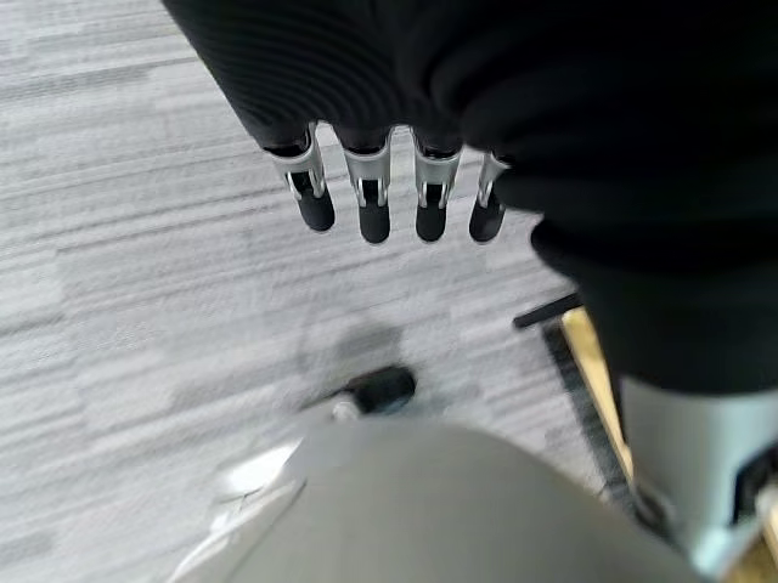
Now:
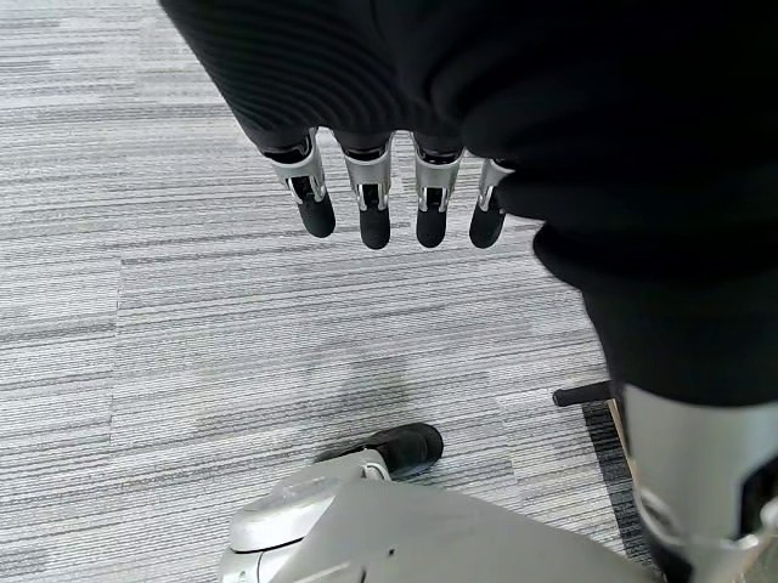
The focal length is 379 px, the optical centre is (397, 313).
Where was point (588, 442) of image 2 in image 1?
[547, 359]
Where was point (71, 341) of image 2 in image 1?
[22, 338]
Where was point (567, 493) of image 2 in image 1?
[531, 405]
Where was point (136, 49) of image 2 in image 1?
[22, 16]
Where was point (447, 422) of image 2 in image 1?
[417, 360]
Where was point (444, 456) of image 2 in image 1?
[417, 390]
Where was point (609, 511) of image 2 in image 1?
[570, 415]
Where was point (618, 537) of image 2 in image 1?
[580, 436]
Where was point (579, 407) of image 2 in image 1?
[537, 329]
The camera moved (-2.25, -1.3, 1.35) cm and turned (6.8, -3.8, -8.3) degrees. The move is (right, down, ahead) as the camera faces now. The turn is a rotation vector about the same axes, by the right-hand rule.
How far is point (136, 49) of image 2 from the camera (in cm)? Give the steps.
Same point in image 1: (22, 16)
Lens distortion: too large to triangulate
Depth by eye ≈ 70.9 cm
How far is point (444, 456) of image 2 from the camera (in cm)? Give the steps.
Same point in image 1: (417, 390)
Lens distortion: small
Corrected for the turn = (417, 390) rotated by (-6.8, 3.8, 8.3) degrees = (428, 443)
Parallax in x = 428 - 444 = -16 px
Pixels from centre = 428 - 397 = 31 px
Depth = (focal length × move right - pixels from centre × move ahead) / parallax = (379 × (-2.25) - 31 × 1.35) / (-16) = (-852.75 - 41.85) / (-16) = -894.6 / (-16) = 55.9 cm
